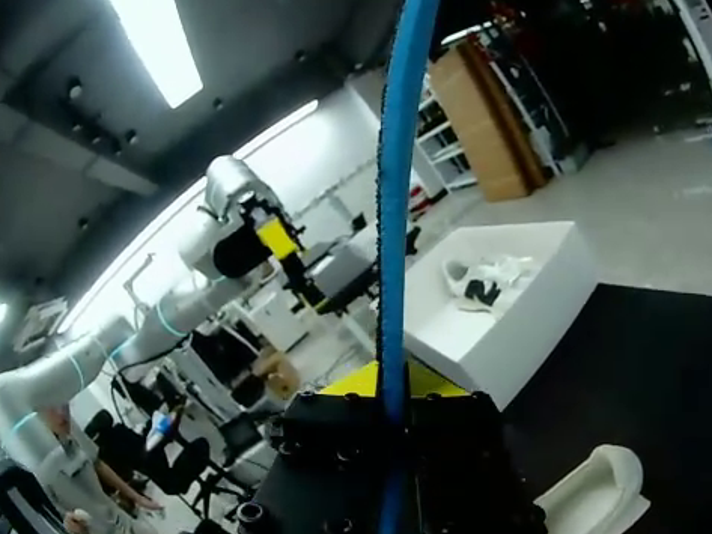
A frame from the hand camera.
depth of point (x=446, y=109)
Approximately 3.325 m.
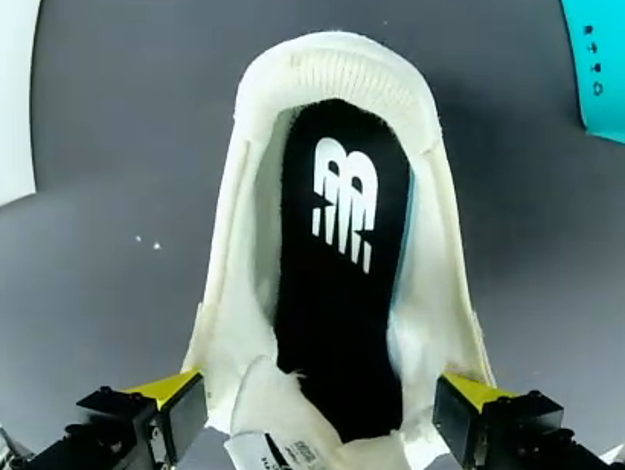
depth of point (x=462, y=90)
Approximately 0.160 m.
